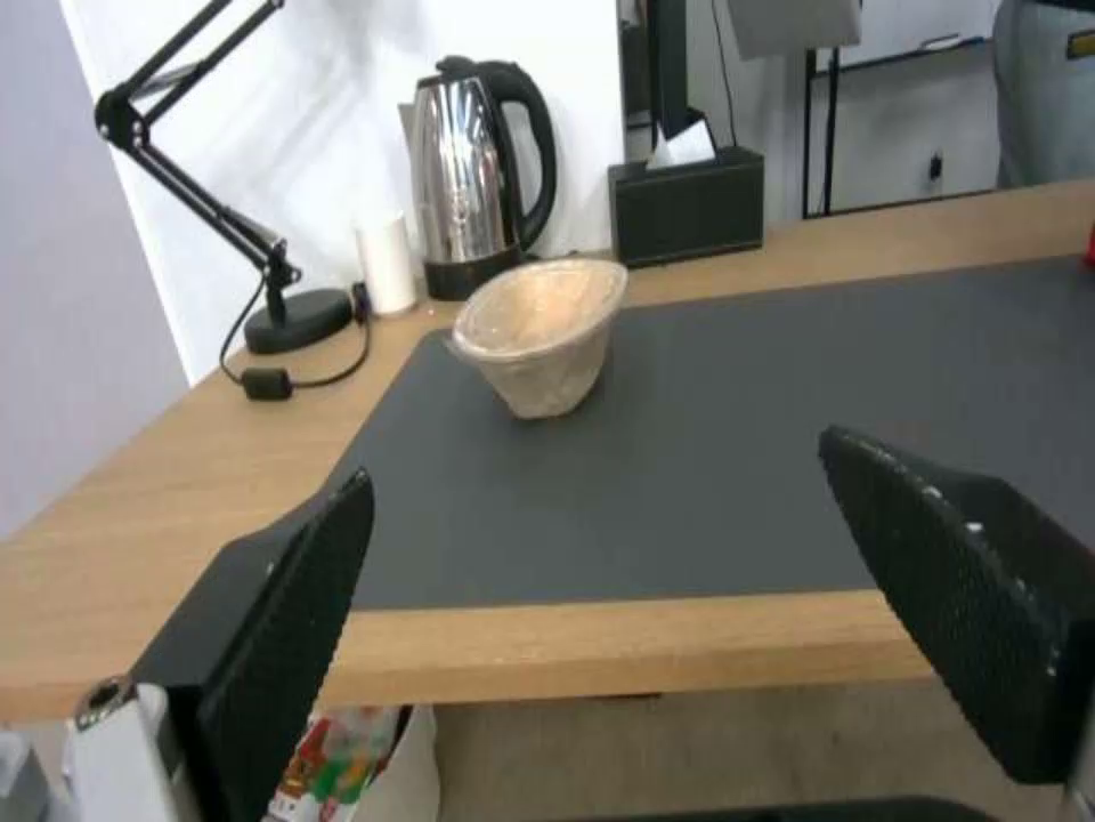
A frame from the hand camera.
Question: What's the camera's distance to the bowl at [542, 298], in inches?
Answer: 22.3 in

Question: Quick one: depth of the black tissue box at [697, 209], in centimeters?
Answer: 75.7 cm

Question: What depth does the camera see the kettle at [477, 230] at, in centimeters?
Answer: 75.6 cm

